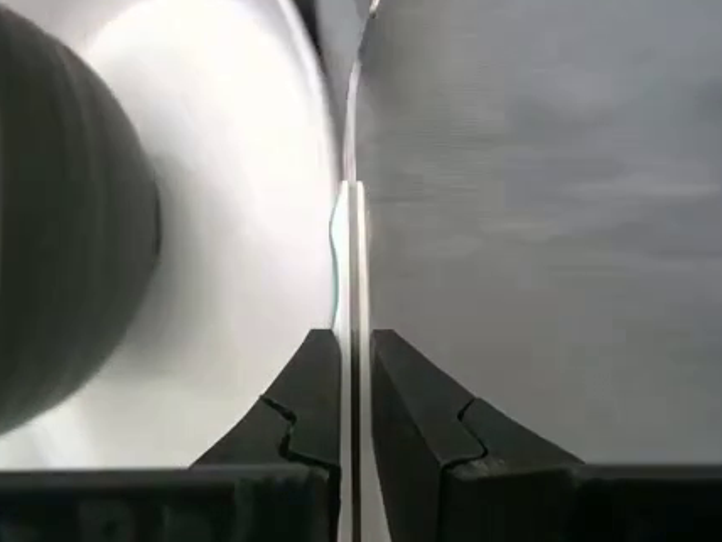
Give the depth of the surface at [272, 340] relative to the camera. A rough figure will do.
=> 17 centimetres.
From the camera, how far is the surface at [199, 191]? A rough figure will do.
=> 19 centimetres.
Which of the surface at [675, 19] and the surface at [206, 34] is the camera farther from?
=> The surface at [206, 34].
what is distance of the surface at [716, 188] to the camera
A rough figure will do.
=> 10 centimetres.
Find the distance between the surface at [7, 262] and the surface at [272, 340]. A rough figure will do.
=> 8 centimetres.
Tell me how far it is between the surface at [5, 22] and the surface at [716, 188]. A rough figure will do.
=> 17 centimetres.
